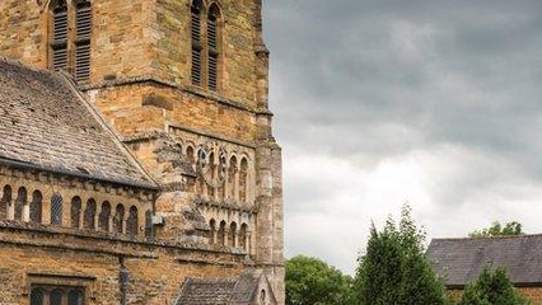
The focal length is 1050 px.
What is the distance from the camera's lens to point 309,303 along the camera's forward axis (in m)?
55.8

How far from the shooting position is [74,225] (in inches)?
1080

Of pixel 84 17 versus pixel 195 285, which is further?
pixel 84 17

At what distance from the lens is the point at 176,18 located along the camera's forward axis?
109ft

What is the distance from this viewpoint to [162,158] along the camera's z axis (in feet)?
101

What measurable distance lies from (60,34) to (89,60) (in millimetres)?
1819

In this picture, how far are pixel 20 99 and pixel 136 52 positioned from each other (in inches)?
169

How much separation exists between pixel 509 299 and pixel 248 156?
1036cm

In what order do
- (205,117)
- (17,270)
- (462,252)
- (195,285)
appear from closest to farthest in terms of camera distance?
(17,270) < (195,285) < (205,117) < (462,252)

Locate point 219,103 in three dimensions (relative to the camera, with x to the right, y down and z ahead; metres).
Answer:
(-1.71, -1.63, 34.69)

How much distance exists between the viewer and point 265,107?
36.7 m

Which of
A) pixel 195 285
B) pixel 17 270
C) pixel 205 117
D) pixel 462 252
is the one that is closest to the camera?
pixel 17 270

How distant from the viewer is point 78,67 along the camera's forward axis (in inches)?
1337

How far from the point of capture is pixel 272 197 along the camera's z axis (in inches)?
1407

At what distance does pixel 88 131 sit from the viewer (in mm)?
30863

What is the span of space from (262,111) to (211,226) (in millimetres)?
5120

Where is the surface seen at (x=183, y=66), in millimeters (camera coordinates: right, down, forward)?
(-2776, -2740, 33373)

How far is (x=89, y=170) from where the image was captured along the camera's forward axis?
28.2 m

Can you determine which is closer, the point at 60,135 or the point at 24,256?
the point at 24,256

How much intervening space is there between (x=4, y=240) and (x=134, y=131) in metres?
9.18

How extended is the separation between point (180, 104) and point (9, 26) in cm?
698

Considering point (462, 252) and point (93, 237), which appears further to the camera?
point (462, 252)

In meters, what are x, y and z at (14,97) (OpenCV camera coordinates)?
(-7.14, -1.55, 29.29)
